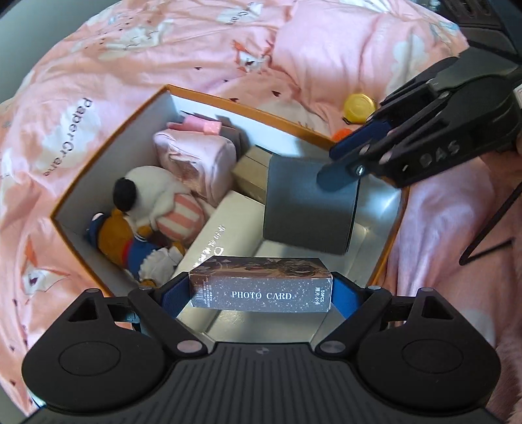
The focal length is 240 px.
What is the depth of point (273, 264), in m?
0.151
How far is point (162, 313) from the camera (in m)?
0.077
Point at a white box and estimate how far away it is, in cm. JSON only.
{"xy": [225, 235], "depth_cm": 26.3}
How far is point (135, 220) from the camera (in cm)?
24.2
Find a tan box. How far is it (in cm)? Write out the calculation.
Position in the image: (251, 176)
Edges: (248, 195), (254, 146)
Apparent size = √((254 − 248)² + (195 − 146)²) = 49 px
Actual size ≈ 5.7 cm
Distance from the camera = focal length × actual size / apparent size = 240 × 5.7 / 49 = 27.9 cm
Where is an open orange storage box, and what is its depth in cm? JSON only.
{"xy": [110, 142], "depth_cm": 22.8}
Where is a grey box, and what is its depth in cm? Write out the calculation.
Position in the image: (307, 209)
Edges: (265, 197), (355, 211)
Apparent size = √((355 − 265)² + (211 − 197)²) = 91 px
Actual size ≈ 7.1 cm
Distance from the camera = focal length × actual size / apparent size = 240 × 7.1 / 91 = 18.7 cm
